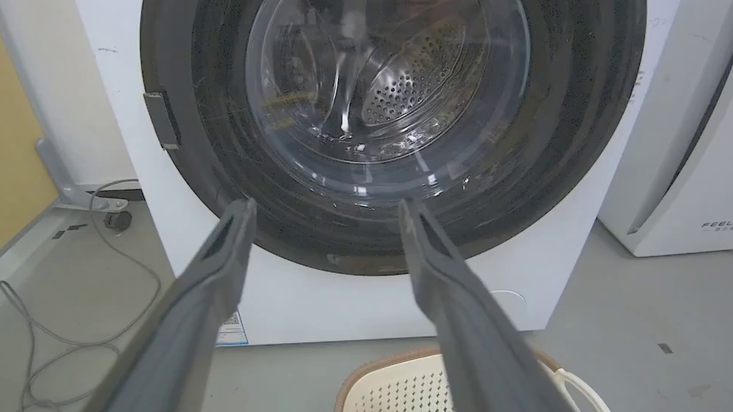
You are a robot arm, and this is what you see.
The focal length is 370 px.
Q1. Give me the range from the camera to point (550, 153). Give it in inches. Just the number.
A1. 16.5

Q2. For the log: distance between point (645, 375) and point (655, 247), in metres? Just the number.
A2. 0.319

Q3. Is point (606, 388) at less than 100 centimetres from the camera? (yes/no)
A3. Yes.

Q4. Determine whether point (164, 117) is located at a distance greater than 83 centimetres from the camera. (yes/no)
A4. No.

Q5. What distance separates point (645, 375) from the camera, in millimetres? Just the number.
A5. 637

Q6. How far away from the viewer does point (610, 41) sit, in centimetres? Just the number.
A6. 34.8

